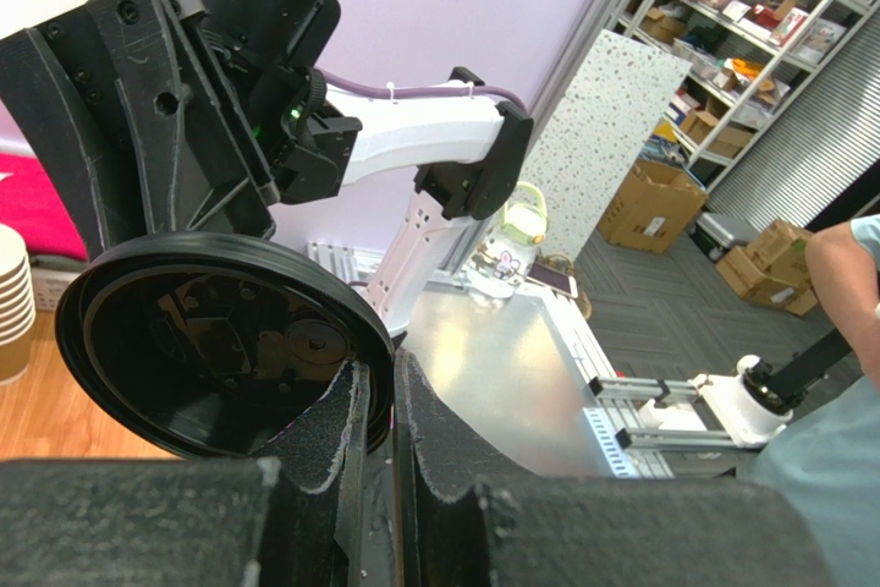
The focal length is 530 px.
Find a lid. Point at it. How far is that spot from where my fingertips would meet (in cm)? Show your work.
Where the fingertips would meet: pixel (381, 363), depth ~ 14.9 cm
Lid: pixel (213, 329), depth ~ 15.9 cm
Forward = object depth - fingertip depth = 15.9 - 14.9 = 1.0 cm
Right of the fingertips ~ -5.1 cm
Down from the fingertips ~ -0.9 cm
Distance = sqrt(forward**2 + right**2 + down**2) = sqrt(1.0**2 + (-5.1)**2 + (-0.9)**2) = 5.3 cm
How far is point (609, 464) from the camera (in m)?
0.85
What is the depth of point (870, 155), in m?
3.39
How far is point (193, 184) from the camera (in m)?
0.20
